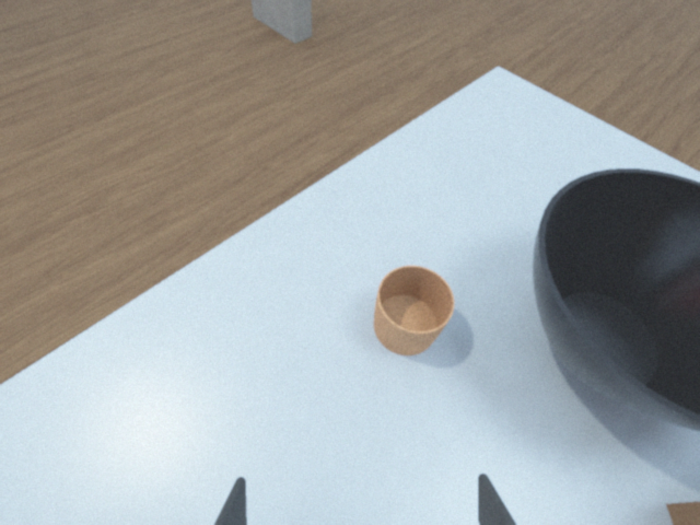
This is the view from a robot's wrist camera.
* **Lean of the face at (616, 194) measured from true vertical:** 20°
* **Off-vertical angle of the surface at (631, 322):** 90°
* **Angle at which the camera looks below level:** 56°
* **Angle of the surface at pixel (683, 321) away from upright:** 33°
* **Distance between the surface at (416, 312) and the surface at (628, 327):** 165 millimetres
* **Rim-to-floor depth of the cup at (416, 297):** 39 millimetres
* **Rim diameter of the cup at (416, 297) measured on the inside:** 50 millimetres
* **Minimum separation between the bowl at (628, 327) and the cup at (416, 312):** 50 millimetres
